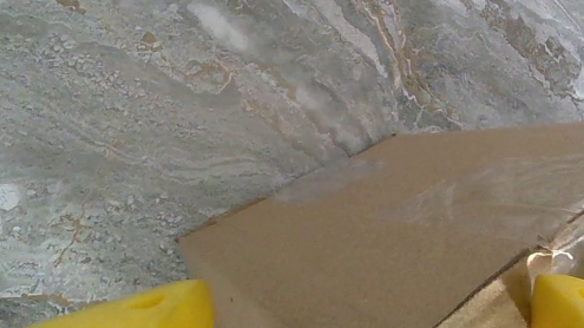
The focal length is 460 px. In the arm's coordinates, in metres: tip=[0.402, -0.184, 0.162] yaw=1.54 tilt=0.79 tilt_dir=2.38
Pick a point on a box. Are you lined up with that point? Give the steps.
Box: pixel (372, 286)
Going straight down, the gripper lands at: (367, 302)
Error right in the image ~ 0.005 m
Error up in the image ~ 0.001 m
Image right, in the arm's axes = (cos(yaw), sin(yaw)) = (cos(1.54), sin(1.54)) = (0.031, 1.000)
Image up, in the arm's axes = (-sin(yaw), cos(yaw)) = (-1.000, 0.031)
Move = error right * image right + error up * image up = 0.005 * (0.031, 1.000) + 0.001 * (-1.000, 0.031) = (-0.001, 0.005) m
Target = tip + move = (0.402, -0.184) + (-0.001, 0.005) = (0.401, -0.179) m
Distance to move = sqrt((-0.001)**2 + 0.005**2) = 0.005 m
Lined up (within 0.02 m)? 0.005 < 0.02, so yes
